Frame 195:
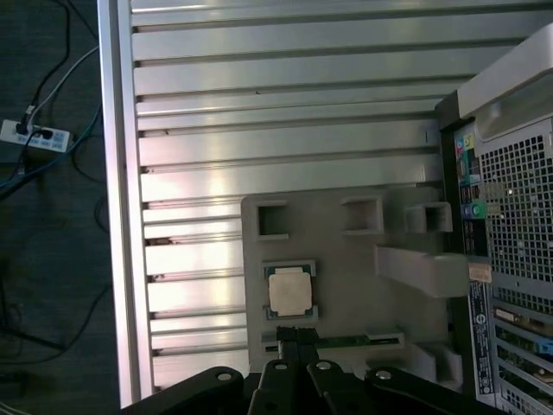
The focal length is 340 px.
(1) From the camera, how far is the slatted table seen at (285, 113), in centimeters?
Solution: 38.0cm
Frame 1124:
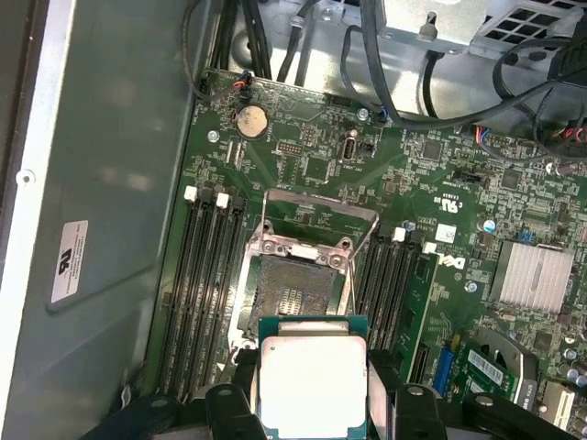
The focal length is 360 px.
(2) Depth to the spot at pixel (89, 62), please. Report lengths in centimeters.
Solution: 11.7cm
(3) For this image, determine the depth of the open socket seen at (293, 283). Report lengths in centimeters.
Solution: 24.7cm
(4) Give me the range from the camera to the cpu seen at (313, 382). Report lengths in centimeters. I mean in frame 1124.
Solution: 13.9cm
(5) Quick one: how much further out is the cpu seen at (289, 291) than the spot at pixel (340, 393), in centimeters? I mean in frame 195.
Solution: 25.7cm
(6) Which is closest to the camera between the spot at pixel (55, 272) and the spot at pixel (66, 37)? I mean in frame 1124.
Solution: the spot at pixel (66, 37)
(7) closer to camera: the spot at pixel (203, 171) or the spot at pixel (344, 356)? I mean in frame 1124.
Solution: the spot at pixel (344, 356)
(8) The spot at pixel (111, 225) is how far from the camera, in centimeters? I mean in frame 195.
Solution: 36.8cm
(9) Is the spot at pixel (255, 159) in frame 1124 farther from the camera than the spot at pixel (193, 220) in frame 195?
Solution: no
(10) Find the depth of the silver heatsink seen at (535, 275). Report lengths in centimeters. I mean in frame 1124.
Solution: 24.3cm
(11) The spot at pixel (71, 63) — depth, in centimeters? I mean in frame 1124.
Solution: 10.0cm
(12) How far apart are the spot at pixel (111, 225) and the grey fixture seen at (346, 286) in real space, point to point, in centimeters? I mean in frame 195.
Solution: 26.2cm
